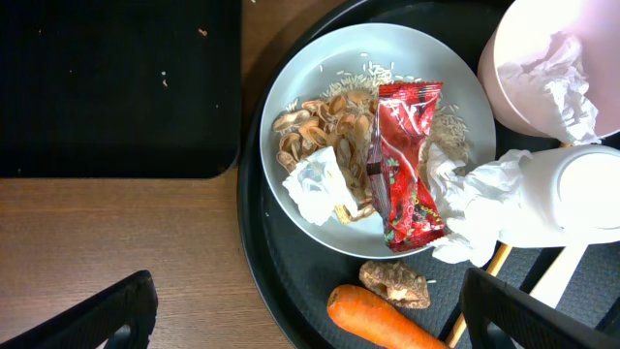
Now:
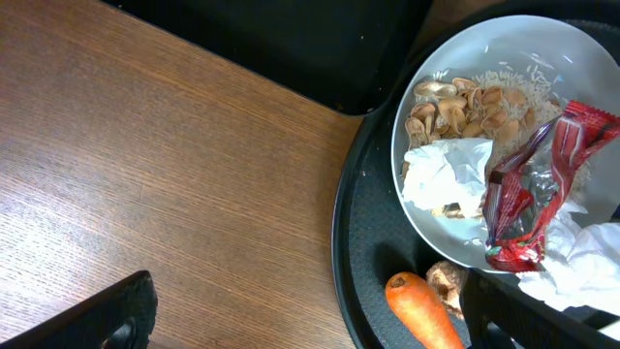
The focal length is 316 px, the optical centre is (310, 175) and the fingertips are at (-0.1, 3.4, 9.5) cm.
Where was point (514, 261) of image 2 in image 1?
[417, 236]
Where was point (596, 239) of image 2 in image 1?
[473, 186]
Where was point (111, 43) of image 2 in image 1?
[23, 200]
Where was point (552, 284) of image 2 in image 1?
[465, 242]
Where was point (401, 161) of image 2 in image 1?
[285, 191]
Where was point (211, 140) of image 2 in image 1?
[131, 242]
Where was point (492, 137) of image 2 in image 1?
[351, 137]
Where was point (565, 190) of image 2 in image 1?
[410, 160]
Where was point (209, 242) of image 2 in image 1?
[163, 331]
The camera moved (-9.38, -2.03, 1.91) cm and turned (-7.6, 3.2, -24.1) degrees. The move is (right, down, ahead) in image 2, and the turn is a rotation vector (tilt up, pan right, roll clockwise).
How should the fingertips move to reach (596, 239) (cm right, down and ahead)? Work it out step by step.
In image 1: (473, 186)
Lens distortion: small
Corrected for the turn = (473, 186) rotated by (7.6, -3.2, 24.1) degrees = (441, 205)
Disparity in x = 441 - 596 = -155 px
Pixels from centre = 441 - 310 = 131 px
Depth = (focal length * move right - pixels from centre * move ahead) / disparity = (316 * (-9.38) - 131 * 1.91) / (-155) = (-2964.08 - 250.21) / (-155) = -3214.29 / (-155) = 20.7 cm
Right of the camera: about 19.0 cm
Down from the camera: about 4.3 cm
From the fingertips = (right, down, depth) - fingertips = (19.0, 4.3, 20.7) - (-0.1, 3.4, 9.5) = (19.1, 0.9, 11.2) cm
Is that point where the fingertips would close? no
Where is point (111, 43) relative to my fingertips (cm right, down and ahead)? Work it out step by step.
In image 1: (23, 200)
Lens distortion: small
Corrected for the turn = (23, 200) rotated by (7.6, -3.2, 24.1) degrees = (7, 27)
Disparity in x = 7 - 111 = -104 px
Pixels from centre = 7 - 310 = -303 px
Depth = (focal length * move right - pixels from centre * move ahead) / disparity = (316 * (-9.38) - (-303) * 1.91) / (-104) = (-2964.08 - (-578.73)) / (-104) = -2385.35 / (-104) = 22.9 cm
Right of the camera: about -14.6 cm
Down from the camera: about -9.7 cm
From the fingertips = (right, down, depth) - fingertips = (-14.6, -9.7, 22.9) - (-0.1, 3.4, 9.5) = (-14.5, -13.1, 13.4) cm
Is that point where the fingertips would close? no
